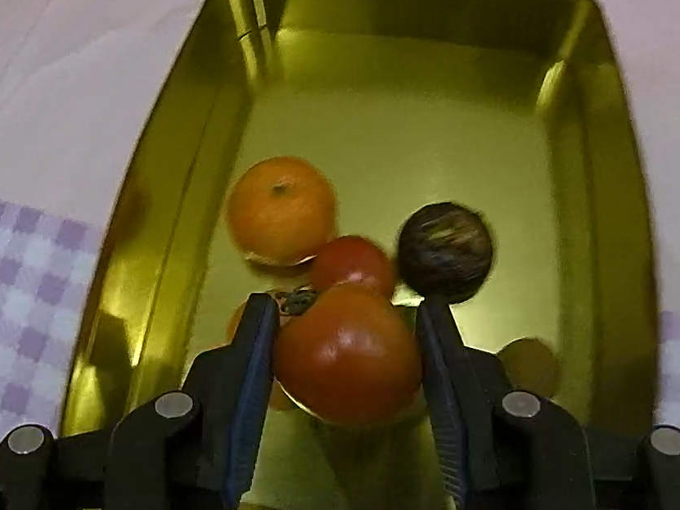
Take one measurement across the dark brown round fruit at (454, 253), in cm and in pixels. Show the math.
True span: about 3.5 cm
Opposite edges: (398, 238), (492, 264)
Apparent span = sqrt((492 - 398)^2 + (264 - 238)^2) = 98 px
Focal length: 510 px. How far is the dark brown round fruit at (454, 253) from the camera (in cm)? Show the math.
Distance = focal length * true span / apparent span = 510 * 3.5 / 98 = 18.2 cm
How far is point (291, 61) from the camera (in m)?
0.243
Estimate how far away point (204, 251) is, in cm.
19.8
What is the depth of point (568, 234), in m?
0.196
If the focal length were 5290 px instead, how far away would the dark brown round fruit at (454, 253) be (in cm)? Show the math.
Distance = focal length * true span / apparent span = 5290 * 3.5 / 98 = 188.9 cm
